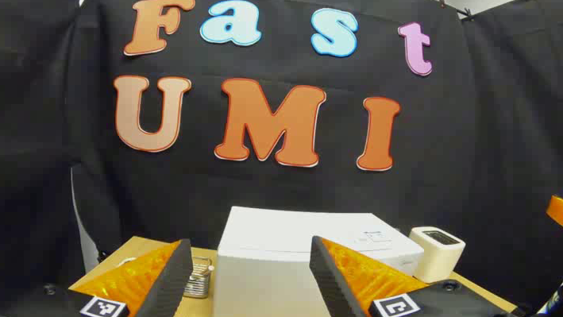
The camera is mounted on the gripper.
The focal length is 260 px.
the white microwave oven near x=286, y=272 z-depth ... 40.7 centimeters.
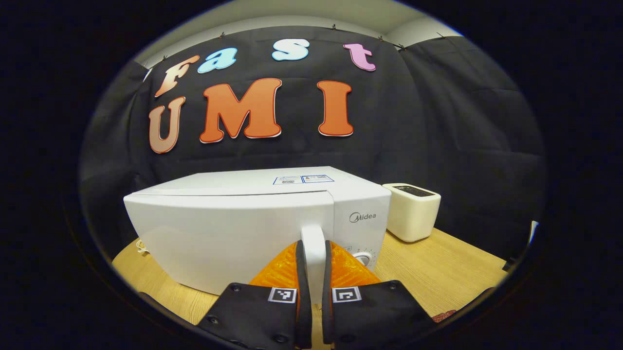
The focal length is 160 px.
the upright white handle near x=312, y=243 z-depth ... 12.4 centimeters.
